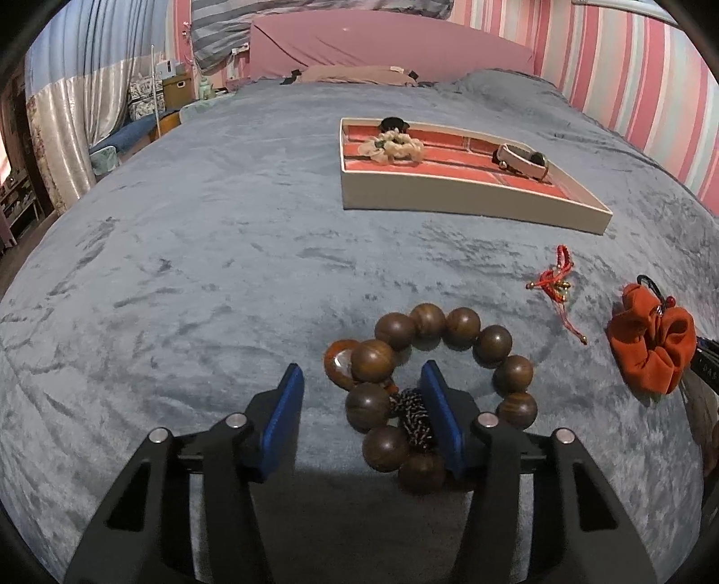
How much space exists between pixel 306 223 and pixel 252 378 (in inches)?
5.07

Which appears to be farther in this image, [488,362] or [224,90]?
[224,90]

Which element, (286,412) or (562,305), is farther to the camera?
(562,305)

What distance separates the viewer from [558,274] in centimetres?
16.5

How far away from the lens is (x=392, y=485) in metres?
0.09

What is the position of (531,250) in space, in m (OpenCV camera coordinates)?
(0.144, -0.037, 0.199)

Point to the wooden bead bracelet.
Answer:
(368, 406)

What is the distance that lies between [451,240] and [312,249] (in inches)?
4.06

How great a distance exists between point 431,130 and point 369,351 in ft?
1.32

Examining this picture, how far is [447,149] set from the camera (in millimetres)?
374

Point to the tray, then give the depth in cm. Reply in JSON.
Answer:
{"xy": [449, 197], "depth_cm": 21.6}

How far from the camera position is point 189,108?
1.22 m

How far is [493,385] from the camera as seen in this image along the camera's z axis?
0.405 feet

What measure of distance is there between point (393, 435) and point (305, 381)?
0.05m

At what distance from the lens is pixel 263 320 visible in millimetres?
145

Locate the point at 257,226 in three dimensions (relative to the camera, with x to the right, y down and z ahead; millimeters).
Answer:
(-82, -55, 206)

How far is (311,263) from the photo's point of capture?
0.18m

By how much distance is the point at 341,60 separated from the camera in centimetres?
127.7

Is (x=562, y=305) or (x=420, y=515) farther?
(x=562, y=305)
